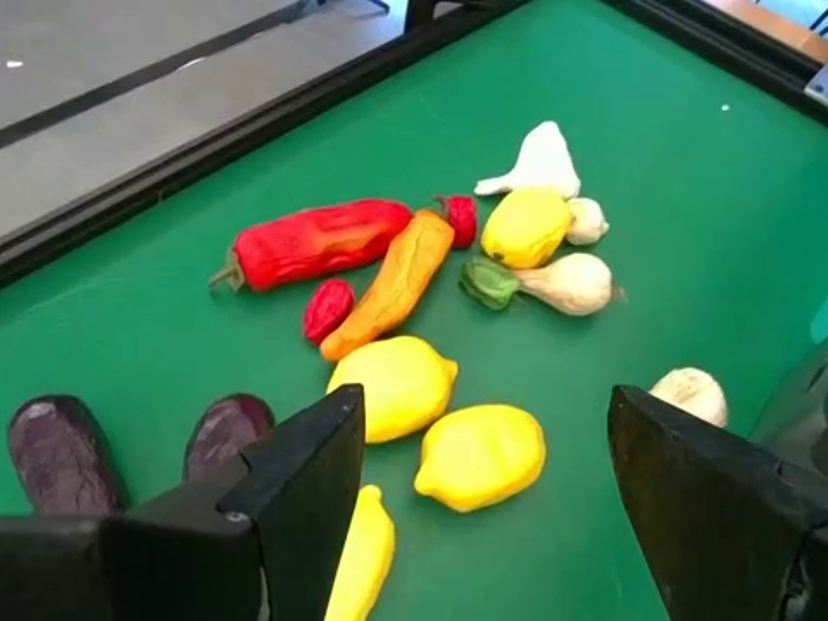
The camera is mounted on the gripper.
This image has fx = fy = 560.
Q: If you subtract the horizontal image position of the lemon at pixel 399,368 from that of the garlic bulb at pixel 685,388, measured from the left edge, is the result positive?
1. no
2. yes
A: 2.
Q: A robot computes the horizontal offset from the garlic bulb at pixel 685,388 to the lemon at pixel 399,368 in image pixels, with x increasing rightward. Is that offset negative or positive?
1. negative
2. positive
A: 1.
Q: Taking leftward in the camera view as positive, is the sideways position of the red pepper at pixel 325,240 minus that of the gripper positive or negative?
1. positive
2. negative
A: 1.
